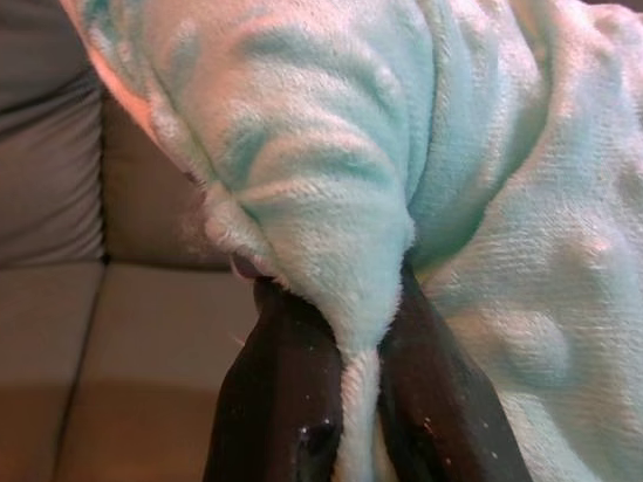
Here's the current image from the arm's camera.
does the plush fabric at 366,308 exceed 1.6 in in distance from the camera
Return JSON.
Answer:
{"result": true}
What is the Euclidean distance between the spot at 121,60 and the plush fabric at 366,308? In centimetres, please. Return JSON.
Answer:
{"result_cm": 8.3}
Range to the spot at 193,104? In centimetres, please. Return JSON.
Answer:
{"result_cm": 8.6}
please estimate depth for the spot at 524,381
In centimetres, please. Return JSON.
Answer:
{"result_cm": 8.9}
